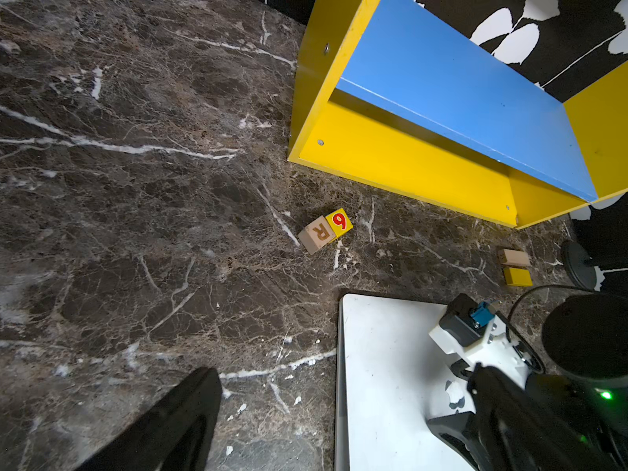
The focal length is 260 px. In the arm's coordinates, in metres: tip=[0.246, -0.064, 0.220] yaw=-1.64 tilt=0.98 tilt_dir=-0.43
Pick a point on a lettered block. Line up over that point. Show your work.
Lettered block: at (316, 234)
Spot straight below the gripper: (250, 363)
Error right in the picture ~ 0.052 m
Error up in the picture ~ 0.128 m
Picture right, in the arm's axes = (cos(yaw), sin(yaw)) = (cos(-1.64), sin(-1.64)) = (-0.069, -0.998)
Picture up, in the arm's axes = (-sin(yaw), cos(yaw)) = (0.998, -0.069)
Move = error right * picture right + error up * picture up = 0.052 * (-0.069, -0.998) + 0.128 * (0.998, -0.069) = (0.124, -0.061) m
Target = tip + move = (0.246, -0.064) + (0.124, -0.061) = (0.370, -0.125) m
Distance to move = sqrt(0.124**2 + (-0.061)**2) = 0.138 m
Lined up to begin with (within 0.02 m)? 0.138 >= 0.02, so no
